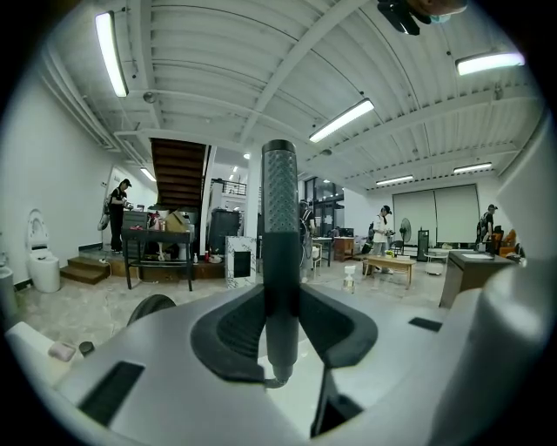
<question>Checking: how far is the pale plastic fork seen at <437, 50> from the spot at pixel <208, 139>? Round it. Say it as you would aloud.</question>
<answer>Not found</answer>
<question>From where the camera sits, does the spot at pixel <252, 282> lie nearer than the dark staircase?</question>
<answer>Yes</answer>
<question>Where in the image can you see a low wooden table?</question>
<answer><389, 260></answer>
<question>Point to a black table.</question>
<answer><157, 234></answer>
